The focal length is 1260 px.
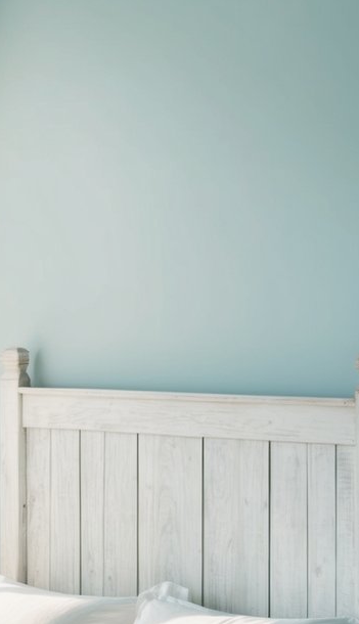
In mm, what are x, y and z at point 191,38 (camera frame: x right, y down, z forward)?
(33, -732, 3398)

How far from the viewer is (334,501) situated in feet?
9.70

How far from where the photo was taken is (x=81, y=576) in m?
3.53

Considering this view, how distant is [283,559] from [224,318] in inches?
25.6

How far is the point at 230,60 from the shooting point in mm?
3307

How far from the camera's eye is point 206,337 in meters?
3.35

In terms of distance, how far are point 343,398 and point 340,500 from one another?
244 millimetres

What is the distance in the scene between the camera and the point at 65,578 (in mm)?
3576

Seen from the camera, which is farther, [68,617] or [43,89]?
[43,89]

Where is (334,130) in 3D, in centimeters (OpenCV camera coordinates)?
(38, -44, 309)

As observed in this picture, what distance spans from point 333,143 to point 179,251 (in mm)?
556

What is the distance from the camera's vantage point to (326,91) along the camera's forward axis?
3.11 meters

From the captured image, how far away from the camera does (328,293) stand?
3094mm

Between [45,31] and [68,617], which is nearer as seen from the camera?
[68,617]

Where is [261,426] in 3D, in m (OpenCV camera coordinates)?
(0.20, 0.28, 3.09)

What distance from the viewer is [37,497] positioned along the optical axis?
367 centimetres

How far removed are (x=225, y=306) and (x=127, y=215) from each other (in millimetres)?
445

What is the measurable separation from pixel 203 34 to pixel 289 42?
0.29 m

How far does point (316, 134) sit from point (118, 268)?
0.75 metres

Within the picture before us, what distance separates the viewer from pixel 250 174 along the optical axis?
128 inches
